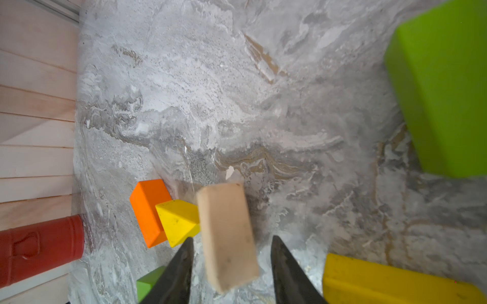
What horizontal-and-vertical displacement aligns the gripper with the yellow block seen at (x=357, y=281), in centimeters?
right by 5.9; down by 0.1

How much approach distance remains between the fingertips and the small orange block seen at (x=149, y=193), in centimeters? Just the number.
8.0

what's the side-to-side gap from the fingers to the plain tan block seen at (x=229, y=245)
In centimeters, please.
left by 0.4

Where along the depth axis is the yellow block seen at (x=357, y=281), counting from the camera, in centimeters? Just the number.
8.1

Determine the left-right offset of the small orange block seen at (x=149, y=193) from the fingertips. In centimeters, please.
left by 9.1

